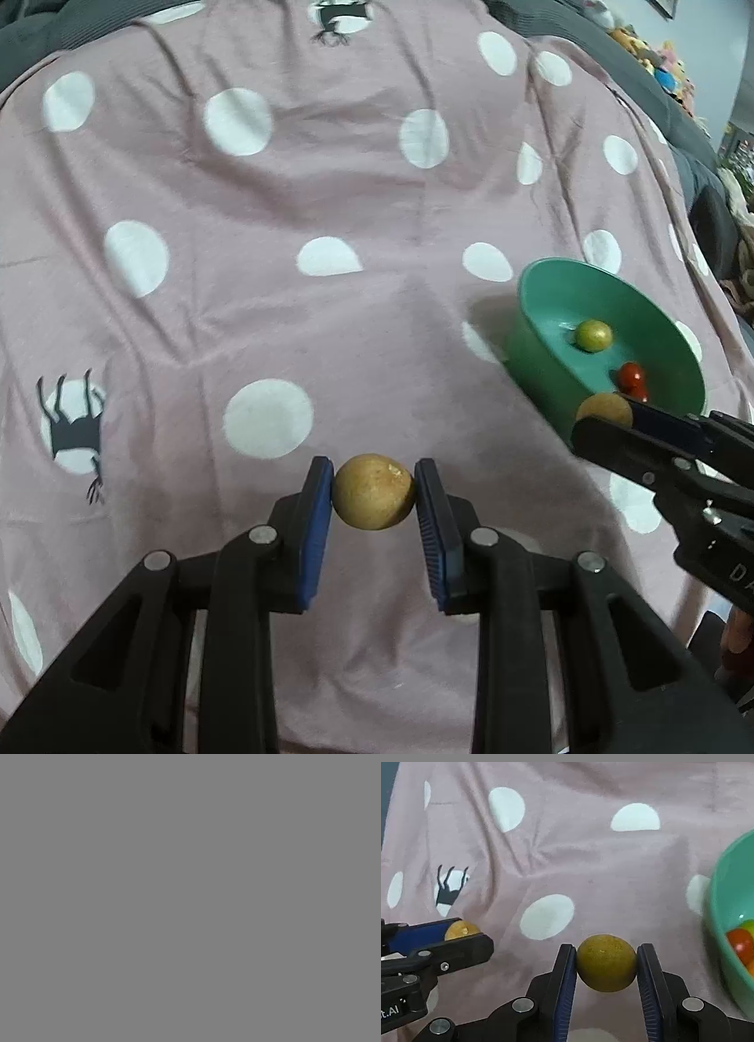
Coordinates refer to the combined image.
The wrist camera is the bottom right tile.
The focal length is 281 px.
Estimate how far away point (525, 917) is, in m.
0.333
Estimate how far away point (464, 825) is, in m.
0.383
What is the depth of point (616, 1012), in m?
0.208
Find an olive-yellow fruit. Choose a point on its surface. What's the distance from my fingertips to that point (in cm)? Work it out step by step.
Where the fingertips would meet: at (609, 957), depth ≈ 12.9 cm
Olive-yellow fruit: at (606, 962), depth ≈ 11.0 cm
Ahead = object depth - fingertip depth = 11.0 - 12.9 = -1.9 cm
Right of the fingertips ≈ -0.1 cm
Down from the fingertips ≈ -0.3 cm
Total distance = √(ahead² + right² + down²) = √((-1.9)² + (-0.1)² + (-0.3)²) = 1.9 cm
